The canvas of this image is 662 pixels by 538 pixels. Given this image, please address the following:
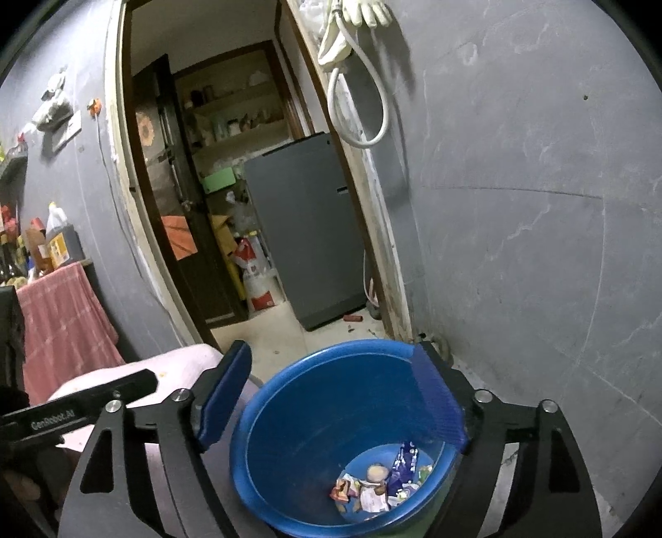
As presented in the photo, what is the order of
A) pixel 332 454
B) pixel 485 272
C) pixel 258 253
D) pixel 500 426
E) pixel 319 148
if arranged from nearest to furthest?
pixel 500 426 → pixel 332 454 → pixel 485 272 → pixel 319 148 → pixel 258 253

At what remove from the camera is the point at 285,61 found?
142.3cm

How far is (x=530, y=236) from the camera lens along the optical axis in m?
0.351

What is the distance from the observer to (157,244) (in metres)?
0.678

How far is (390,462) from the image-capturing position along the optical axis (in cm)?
37.8

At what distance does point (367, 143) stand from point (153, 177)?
139.9 centimetres

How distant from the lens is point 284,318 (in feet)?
4.830

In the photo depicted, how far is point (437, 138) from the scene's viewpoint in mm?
500

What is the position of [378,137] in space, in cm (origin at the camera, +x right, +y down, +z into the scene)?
(13.5, -37.1, 60.0)

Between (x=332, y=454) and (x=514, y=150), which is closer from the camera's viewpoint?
(x=514, y=150)

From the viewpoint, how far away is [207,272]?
147.3 cm

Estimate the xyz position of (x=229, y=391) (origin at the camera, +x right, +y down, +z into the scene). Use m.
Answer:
(-0.038, 0.044, 0.085)

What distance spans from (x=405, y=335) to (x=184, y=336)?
0.789 metres

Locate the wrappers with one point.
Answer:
[381,480]

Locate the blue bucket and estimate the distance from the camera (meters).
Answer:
(289, 414), 0.336 meters

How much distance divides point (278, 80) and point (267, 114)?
0.317 m

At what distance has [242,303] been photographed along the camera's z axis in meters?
1.642

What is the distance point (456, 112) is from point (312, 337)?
1.077 m

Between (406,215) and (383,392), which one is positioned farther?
(406,215)
